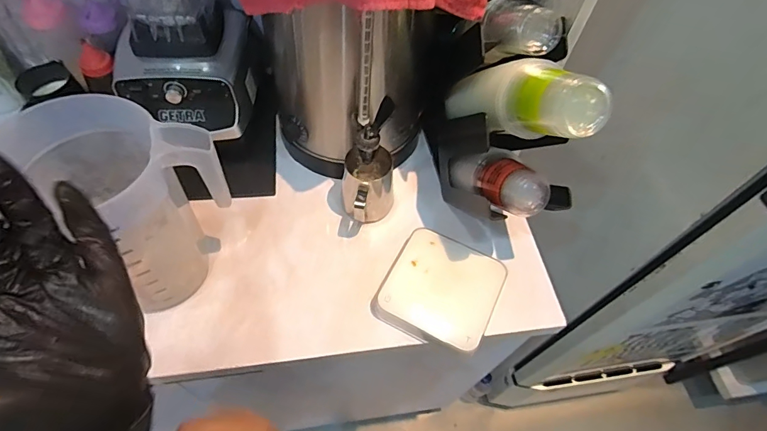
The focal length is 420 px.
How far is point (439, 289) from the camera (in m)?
0.62
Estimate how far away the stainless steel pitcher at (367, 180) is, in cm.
67.8
